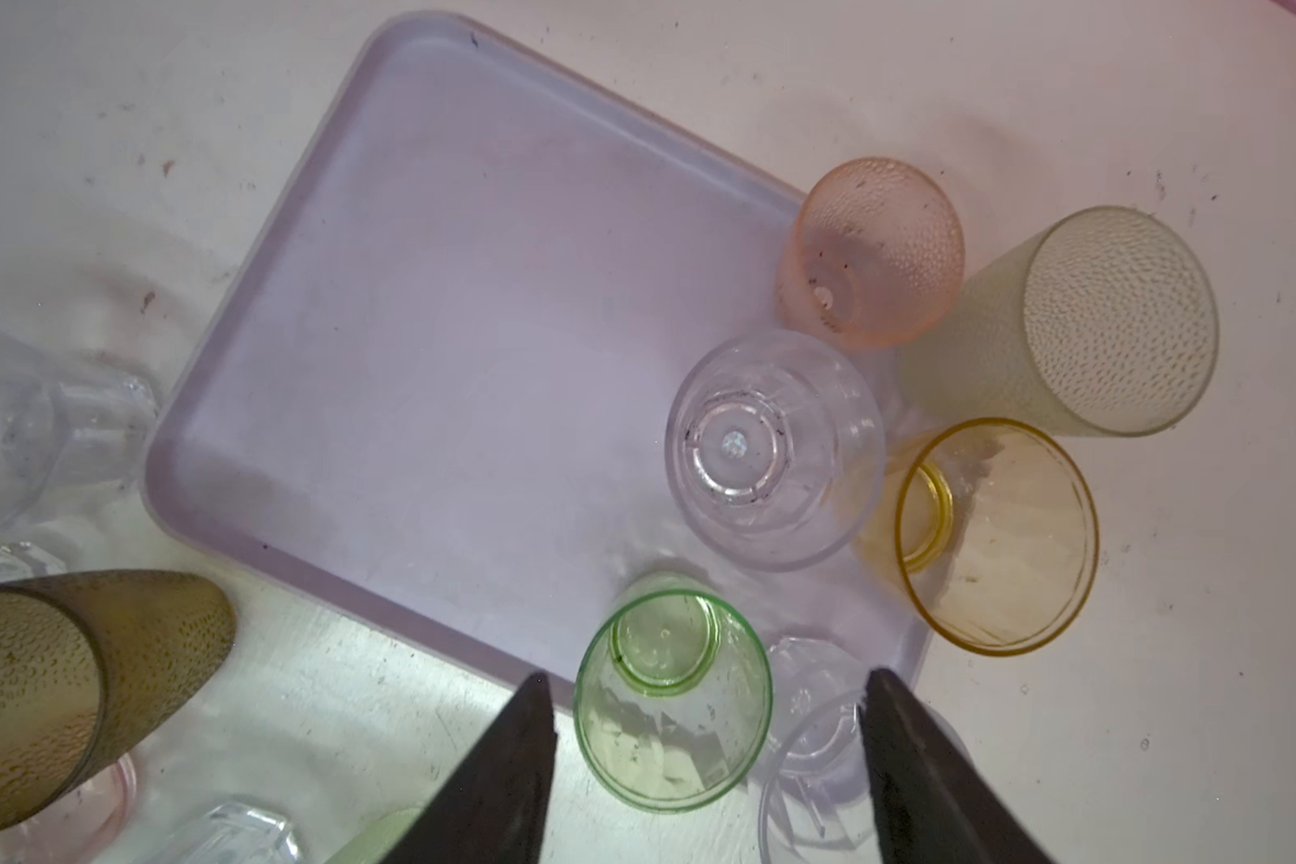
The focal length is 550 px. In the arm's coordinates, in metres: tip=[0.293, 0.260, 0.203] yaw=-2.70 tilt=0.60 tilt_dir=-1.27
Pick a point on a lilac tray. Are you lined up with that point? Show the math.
Lilac tray: pixel (513, 249)
Where the gripper would land if it went straight down: (657, 546)
Error right in the image ≈ -0.076 m
Error up in the image ≈ 0.143 m
Image right, in the arm's axes = (cos(yaw), sin(yaw)) = (cos(-2.70), sin(-2.70)) = (-0.904, -0.427)
Image up, in the arm's axes = (-sin(yaw), cos(yaw)) = (0.427, -0.904)
Move = error right · image right + error up · image up = -0.076 · (-0.904, -0.427) + 0.143 · (0.427, -0.904) = (0.130, -0.097) m
New position = tip + move = (0.293, 0.260) + (0.130, -0.097) = (0.423, 0.163) m
Distance to move = √(0.130² + (-0.097)²) = 0.162 m
Lined up (within 0.02 m)? 0.162 ≥ 0.02, so no
